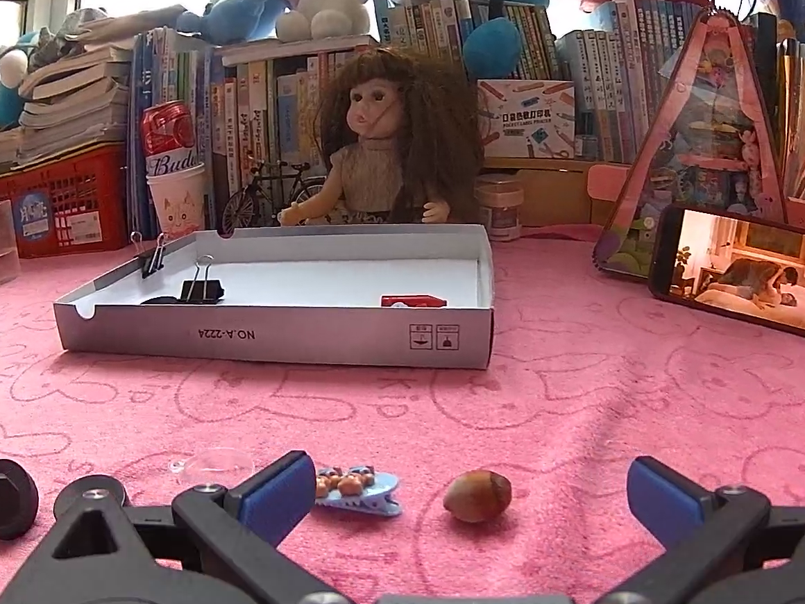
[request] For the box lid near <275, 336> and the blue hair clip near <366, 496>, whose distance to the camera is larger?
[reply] the box lid
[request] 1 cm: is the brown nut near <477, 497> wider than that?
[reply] yes
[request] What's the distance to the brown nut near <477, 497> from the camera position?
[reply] 17.0 cm
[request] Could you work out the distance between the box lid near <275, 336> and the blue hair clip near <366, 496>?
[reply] 14.1 cm
